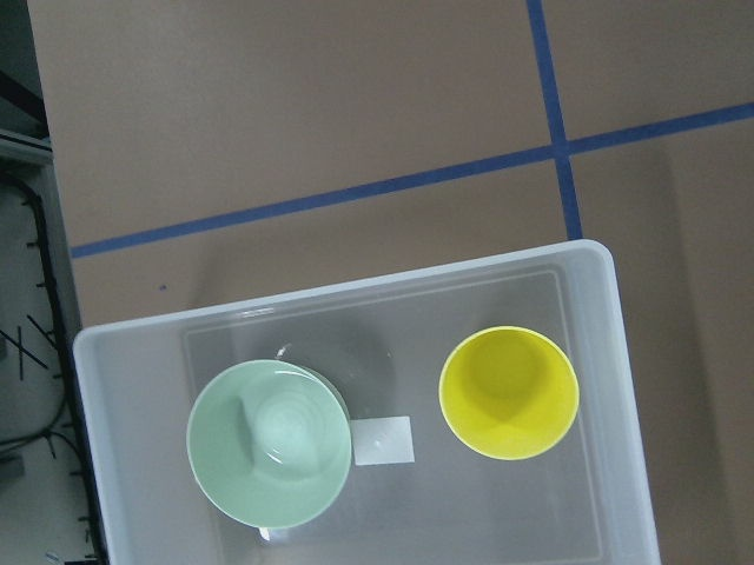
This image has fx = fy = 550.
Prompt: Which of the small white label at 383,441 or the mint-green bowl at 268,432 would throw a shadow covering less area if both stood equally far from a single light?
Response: the small white label

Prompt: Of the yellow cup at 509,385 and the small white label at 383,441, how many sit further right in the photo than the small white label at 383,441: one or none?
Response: one

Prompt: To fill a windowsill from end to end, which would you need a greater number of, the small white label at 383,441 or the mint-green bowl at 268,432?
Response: the small white label

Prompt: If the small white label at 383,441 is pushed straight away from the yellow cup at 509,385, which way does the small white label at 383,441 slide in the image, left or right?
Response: left

